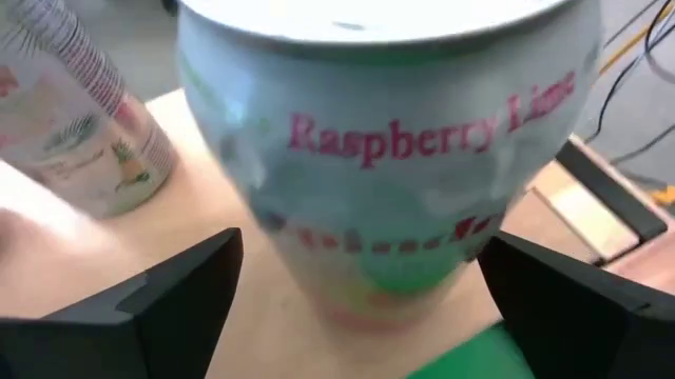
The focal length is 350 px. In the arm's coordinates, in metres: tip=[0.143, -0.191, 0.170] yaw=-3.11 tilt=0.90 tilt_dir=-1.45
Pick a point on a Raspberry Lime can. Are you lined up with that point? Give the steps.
Raspberry Lime can: at (385, 158)
Where the gripper would land, going straight down: (369, 247)
Error right in the picture: about 0.005 m
Error up in the picture: about -0.011 m (as if seen from straight overhead; perspective puts the point's pixel above the landing spot)
Picture right, in the arm's axes = (cos(yaw), sin(yaw)) = (cos(-3.11), sin(-3.11)) = (-1.000, -0.032)
Picture up, in the arm's axes = (-sin(yaw), cos(yaw)) = (0.032, -1.000)
Move = error right * picture right + error up * picture up = 0.005 * (-1.000, -0.032) + (-0.011) * (0.032, -1.000) = (-0.005, 0.011) m
Goal = tip + move = (0.143, -0.191) + (-0.005, 0.011) = (0.138, -0.180) m
Length of the move = sqrt((-0.005)^2 + 0.011^2) = 0.012 m
Lined up (within 0.02 m)? 0.012 < 0.02, so yes
